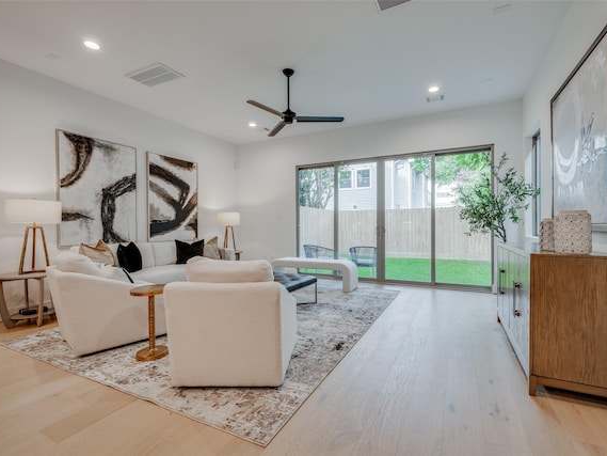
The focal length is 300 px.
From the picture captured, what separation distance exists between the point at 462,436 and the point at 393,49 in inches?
136

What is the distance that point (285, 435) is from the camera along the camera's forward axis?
1.56 meters

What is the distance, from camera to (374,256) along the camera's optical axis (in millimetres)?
5572

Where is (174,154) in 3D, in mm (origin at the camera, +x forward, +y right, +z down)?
(5577, -2405, -1371)

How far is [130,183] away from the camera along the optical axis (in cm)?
483

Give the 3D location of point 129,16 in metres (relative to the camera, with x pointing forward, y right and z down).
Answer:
(2.73, -1.58, -1.92)

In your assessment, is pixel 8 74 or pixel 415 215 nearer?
pixel 8 74

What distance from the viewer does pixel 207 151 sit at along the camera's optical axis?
6.29 m

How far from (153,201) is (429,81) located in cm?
470

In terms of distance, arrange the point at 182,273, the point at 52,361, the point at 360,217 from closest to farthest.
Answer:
the point at 52,361
the point at 182,273
the point at 360,217

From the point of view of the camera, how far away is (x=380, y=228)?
5.52m

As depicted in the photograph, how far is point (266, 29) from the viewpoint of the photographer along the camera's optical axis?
289cm

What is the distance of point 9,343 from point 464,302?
205 inches

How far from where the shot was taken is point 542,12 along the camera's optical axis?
104 inches

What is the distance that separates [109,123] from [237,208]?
3.05 metres

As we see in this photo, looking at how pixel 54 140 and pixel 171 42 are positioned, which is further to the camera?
pixel 54 140

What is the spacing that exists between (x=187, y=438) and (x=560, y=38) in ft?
14.4

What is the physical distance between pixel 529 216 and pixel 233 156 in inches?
228

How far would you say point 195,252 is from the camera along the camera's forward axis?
5.08 meters

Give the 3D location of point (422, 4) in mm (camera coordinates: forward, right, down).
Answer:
(2543, 1033, -1926)

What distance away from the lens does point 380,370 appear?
226cm

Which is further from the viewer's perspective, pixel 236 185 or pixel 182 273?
pixel 236 185

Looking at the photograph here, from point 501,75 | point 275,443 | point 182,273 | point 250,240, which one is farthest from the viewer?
point 250,240
